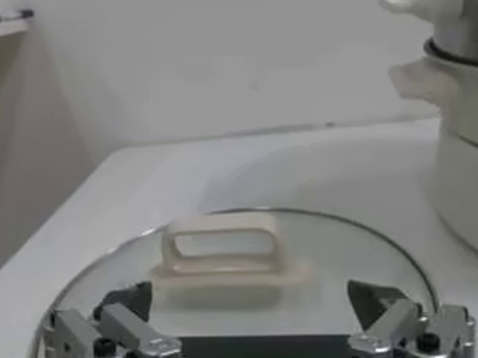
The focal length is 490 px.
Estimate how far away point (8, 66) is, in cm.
73.3
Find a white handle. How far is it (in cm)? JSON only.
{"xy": [434, 0], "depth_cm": 32.2}
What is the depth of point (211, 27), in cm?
68.0
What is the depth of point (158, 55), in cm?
70.2
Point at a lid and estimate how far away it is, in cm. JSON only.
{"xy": [248, 272], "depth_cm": 33.7}
